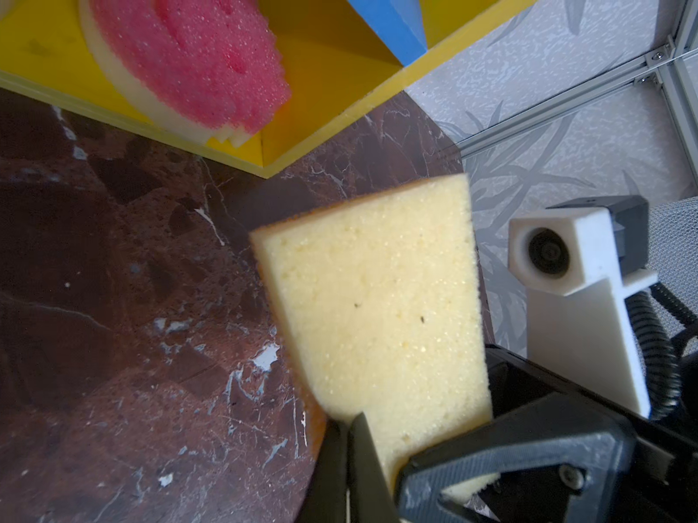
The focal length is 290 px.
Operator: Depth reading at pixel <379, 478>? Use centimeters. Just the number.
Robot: 6.6
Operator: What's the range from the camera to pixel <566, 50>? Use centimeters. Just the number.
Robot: 51.8
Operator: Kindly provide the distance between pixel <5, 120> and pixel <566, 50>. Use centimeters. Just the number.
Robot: 72.3
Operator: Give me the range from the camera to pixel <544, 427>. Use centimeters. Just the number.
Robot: 10.4
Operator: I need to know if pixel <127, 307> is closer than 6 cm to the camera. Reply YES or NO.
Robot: NO
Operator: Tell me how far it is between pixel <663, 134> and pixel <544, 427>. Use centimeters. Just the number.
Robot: 71.9
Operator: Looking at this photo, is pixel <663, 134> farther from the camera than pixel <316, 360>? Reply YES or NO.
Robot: YES
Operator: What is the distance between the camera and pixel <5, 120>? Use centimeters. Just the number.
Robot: 12.9
